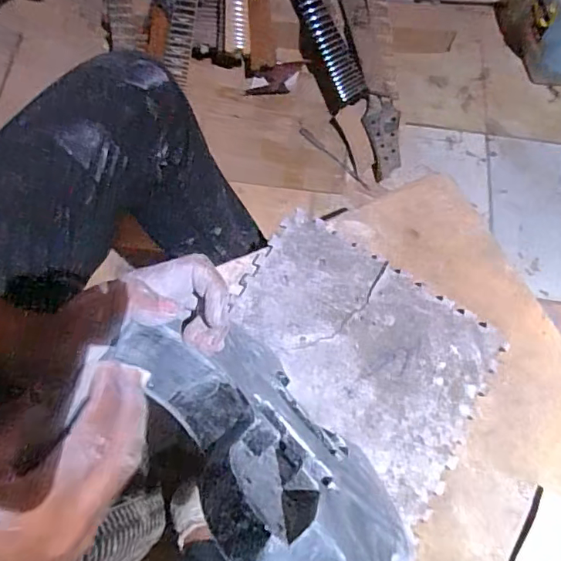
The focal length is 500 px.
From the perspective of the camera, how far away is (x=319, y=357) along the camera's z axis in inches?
23.33

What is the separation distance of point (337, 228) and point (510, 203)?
0.638 m

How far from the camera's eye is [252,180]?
1.089 metres

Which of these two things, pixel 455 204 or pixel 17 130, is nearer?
pixel 17 130

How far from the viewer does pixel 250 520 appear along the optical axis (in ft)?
0.891

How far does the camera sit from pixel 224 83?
113.2 cm

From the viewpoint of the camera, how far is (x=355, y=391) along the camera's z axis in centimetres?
58.3

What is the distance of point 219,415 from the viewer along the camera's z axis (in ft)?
1.124

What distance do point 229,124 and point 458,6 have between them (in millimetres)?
720

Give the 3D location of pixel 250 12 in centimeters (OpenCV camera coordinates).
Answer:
(-7.2, -65.6, 114.6)

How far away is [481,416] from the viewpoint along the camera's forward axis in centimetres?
58.2

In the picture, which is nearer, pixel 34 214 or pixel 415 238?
pixel 34 214

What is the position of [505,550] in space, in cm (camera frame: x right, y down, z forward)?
(23.6, 27.7, 55.2)

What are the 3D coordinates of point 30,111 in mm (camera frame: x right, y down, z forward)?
(-231, -159, 454)

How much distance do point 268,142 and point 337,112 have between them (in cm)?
17.6

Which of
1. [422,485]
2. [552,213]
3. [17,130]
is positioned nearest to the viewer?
[17,130]

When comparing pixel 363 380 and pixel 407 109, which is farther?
pixel 407 109

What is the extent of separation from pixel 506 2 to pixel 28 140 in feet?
4.191

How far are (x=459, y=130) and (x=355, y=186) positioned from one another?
30.3 centimetres

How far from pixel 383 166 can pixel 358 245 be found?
0.514m

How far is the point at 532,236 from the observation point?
105.5cm

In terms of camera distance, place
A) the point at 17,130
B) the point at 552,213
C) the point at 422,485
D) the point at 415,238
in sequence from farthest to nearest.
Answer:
1. the point at 552,213
2. the point at 415,238
3. the point at 422,485
4. the point at 17,130

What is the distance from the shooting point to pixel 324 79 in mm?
1121
